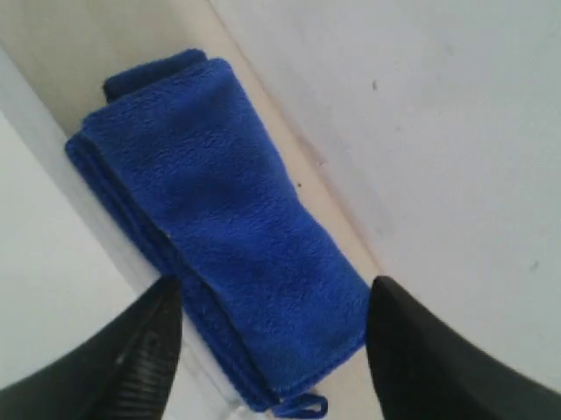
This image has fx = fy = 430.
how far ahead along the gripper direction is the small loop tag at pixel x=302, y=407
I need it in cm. 6.1 centimetres.
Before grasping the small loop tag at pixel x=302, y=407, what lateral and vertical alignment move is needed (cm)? Right 1.3 centimetres, down 10.1 centimetres.
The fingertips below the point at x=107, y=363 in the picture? No.
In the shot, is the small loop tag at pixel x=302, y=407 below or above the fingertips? Below.
